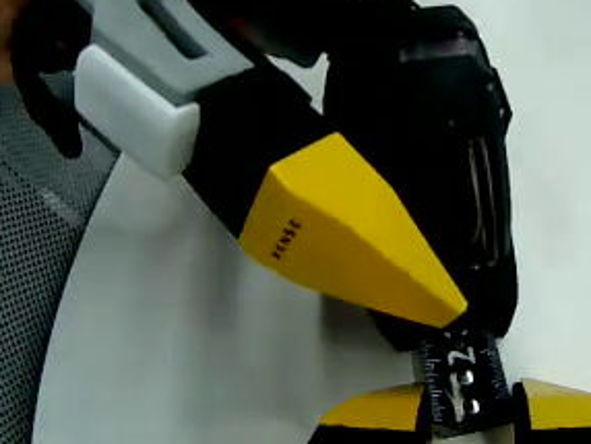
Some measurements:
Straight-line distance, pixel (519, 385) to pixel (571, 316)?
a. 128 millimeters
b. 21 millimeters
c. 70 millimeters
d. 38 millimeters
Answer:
d.
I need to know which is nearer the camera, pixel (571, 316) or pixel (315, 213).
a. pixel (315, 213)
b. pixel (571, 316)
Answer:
a.
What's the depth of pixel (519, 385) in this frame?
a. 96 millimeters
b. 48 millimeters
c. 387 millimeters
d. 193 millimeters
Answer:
a.
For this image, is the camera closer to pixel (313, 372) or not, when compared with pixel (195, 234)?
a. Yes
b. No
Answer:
a.
